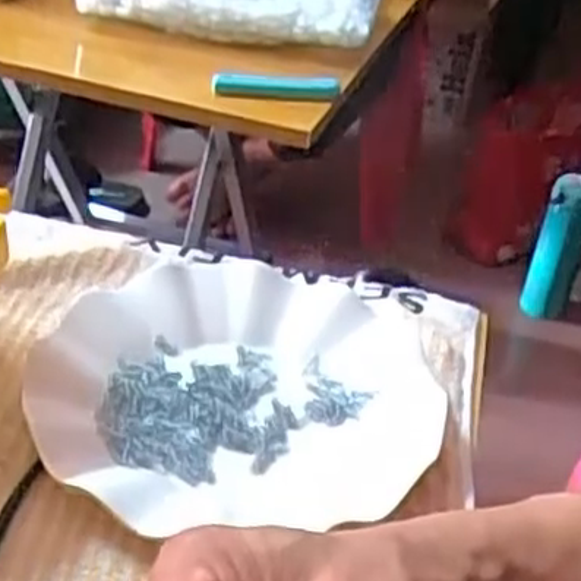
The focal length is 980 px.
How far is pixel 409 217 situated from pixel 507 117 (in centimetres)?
22.4

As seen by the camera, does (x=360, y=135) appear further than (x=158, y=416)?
Yes

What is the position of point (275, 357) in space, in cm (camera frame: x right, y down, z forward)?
(-0.8, 3.4, 48.6)

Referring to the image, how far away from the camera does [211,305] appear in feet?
1.649

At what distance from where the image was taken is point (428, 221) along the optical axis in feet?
5.535

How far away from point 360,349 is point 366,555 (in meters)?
0.206

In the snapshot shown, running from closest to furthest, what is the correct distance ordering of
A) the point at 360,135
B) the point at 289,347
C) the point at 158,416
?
the point at 158,416
the point at 289,347
the point at 360,135

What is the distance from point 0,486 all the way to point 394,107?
1.209 m

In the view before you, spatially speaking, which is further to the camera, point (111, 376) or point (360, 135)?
point (360, 135)

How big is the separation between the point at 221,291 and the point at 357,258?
1.220 metres

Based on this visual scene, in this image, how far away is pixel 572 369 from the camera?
1.475 meters

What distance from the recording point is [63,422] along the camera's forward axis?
412 mm

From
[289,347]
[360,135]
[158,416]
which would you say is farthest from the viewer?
[360,135]

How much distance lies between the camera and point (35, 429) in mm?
399

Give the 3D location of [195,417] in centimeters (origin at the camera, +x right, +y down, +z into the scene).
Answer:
(-4.3, 5.8, 43.7)

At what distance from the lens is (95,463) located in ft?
1.313

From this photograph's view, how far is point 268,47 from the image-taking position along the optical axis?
0.852 meters

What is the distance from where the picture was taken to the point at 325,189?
1593 millimetres

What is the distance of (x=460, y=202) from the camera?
1699 millimetres

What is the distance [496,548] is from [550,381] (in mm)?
1187

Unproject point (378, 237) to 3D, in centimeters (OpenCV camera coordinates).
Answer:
(14.9, -9.0, 169.0)

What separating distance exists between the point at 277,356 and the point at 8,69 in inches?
17.24

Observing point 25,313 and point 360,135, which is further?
point 360,135
